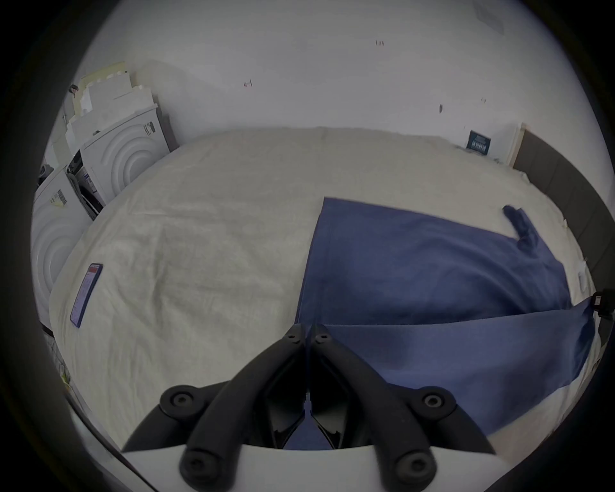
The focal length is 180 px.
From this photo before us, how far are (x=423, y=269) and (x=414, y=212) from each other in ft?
0.37

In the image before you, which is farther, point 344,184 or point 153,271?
point 344,184

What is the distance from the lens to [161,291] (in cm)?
19.6

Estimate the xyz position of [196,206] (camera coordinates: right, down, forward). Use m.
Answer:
(-0.224, -0.081, 0.315)

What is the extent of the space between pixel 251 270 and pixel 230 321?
66 millimetres

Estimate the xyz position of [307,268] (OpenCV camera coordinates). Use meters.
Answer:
(-0.001, 0.025, 0.210)

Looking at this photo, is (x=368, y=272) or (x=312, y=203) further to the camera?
(x=312, y=203)

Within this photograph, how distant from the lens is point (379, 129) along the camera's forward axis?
73.9 cm

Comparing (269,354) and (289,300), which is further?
(289,300)

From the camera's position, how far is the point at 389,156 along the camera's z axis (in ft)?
1.42

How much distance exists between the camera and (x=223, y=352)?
5.96 inches

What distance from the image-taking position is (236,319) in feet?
0.57

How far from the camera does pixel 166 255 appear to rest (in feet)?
0.78

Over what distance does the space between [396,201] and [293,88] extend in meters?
0.80

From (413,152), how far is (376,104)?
411 mm

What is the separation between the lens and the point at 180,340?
15.6cm

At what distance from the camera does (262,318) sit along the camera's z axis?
17.6 cm

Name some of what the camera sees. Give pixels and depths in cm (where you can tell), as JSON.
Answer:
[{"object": "shirt", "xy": [432, 283], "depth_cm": 18.1}, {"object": "phone", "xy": [86, 295]}]
